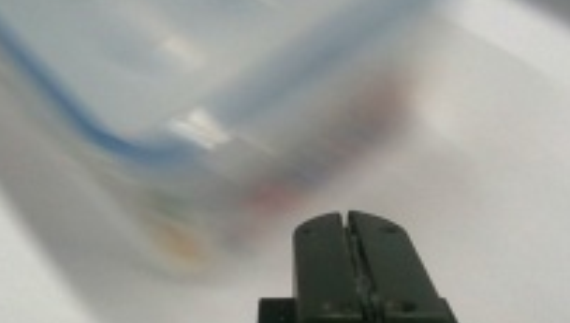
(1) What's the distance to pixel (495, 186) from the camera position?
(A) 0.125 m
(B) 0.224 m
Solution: (B) 0.224 m
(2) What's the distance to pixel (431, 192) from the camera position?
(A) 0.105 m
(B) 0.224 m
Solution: (B) 0.224 m
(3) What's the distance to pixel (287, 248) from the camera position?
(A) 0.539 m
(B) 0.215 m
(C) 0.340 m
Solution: (B) 0.215 m
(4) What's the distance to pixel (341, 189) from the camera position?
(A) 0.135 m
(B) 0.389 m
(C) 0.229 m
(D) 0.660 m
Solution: (C) 0.229 m
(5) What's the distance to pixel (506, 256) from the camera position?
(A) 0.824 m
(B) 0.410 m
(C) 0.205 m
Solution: (C) 0.205 m
